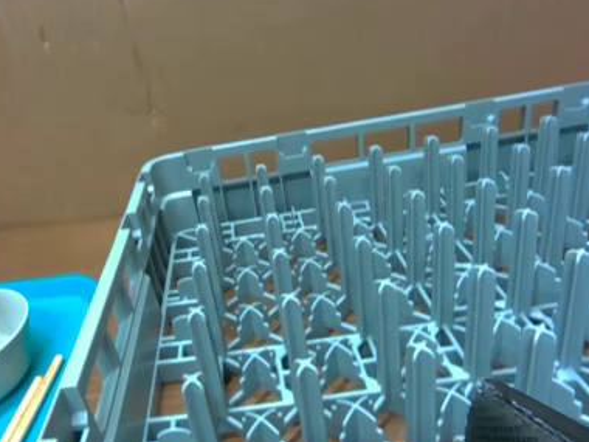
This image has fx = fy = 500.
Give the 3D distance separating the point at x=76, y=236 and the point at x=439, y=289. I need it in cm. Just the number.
43.8
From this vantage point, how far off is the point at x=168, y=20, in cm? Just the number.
54.0
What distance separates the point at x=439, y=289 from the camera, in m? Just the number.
0.361
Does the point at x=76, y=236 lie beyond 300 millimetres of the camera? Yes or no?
yes
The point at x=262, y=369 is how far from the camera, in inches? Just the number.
13.2
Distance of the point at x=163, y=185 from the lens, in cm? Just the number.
50.0
